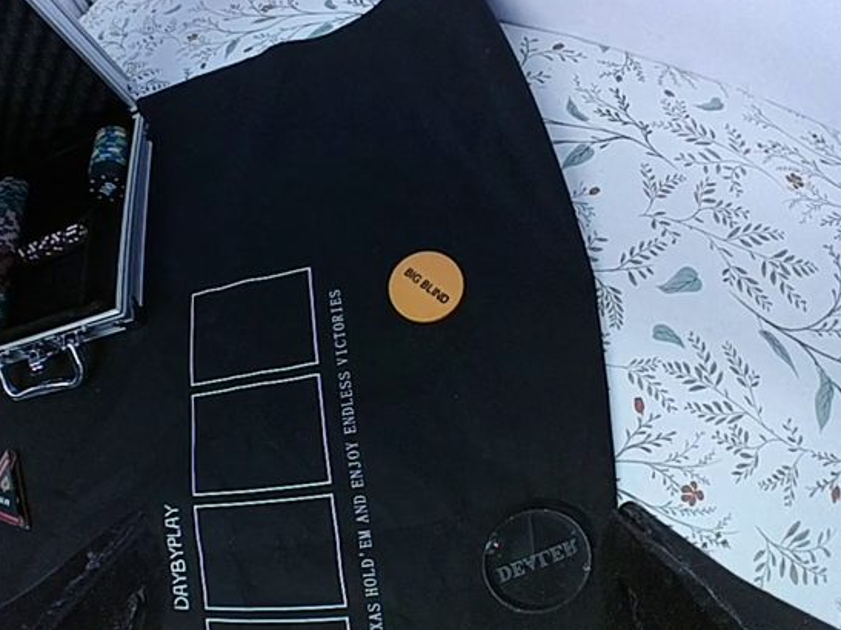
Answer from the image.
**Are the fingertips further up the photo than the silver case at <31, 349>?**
No.

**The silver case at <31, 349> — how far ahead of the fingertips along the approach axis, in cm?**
23.7 centimetres.

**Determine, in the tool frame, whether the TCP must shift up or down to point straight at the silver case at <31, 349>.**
The gripper should go down.

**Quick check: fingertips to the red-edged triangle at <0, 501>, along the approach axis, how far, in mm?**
Around 161 millimetres forward.

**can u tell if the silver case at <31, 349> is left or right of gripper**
Confirmed: left.

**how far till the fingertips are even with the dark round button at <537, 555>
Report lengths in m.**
I'd say 0.099 metres.

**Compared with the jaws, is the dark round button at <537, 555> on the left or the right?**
I'm going with right.

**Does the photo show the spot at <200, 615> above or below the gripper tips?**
In the photo, the spot at <200, 615> is below the gripper tips.

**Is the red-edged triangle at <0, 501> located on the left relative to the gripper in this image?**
Yes.

